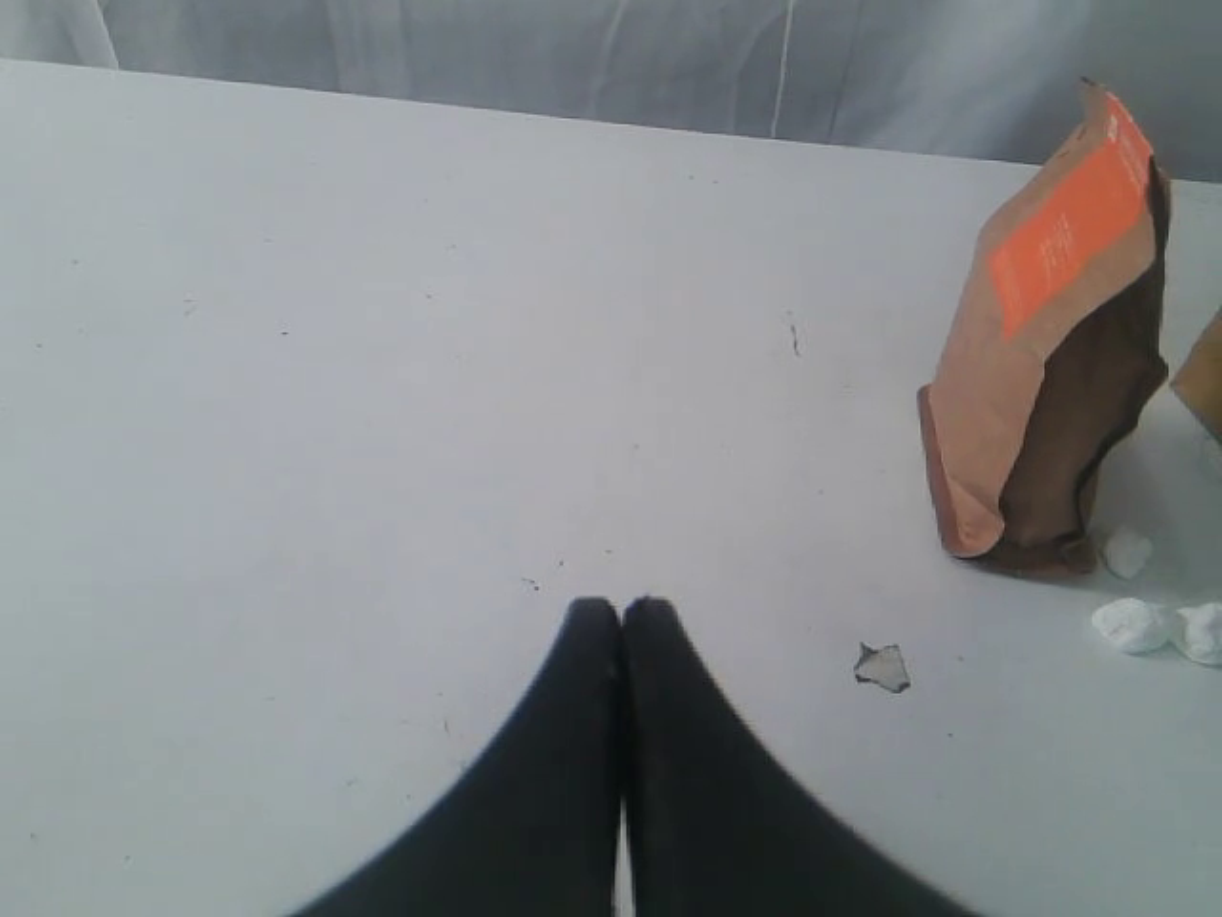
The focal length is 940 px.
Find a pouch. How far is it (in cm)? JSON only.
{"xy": [1041, 363], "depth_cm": 33.7}
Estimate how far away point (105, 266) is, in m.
0.527
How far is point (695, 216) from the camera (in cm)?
62.3
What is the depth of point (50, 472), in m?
0.406
